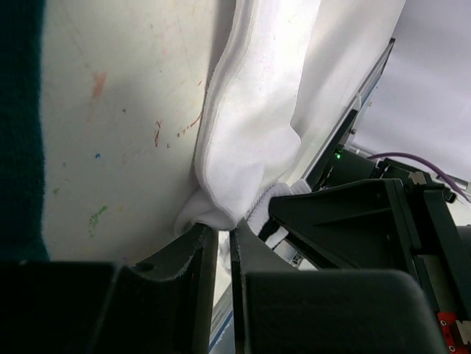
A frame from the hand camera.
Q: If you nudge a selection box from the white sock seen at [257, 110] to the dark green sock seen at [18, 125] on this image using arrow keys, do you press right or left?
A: left
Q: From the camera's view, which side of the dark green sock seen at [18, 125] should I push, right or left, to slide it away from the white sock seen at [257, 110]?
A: right
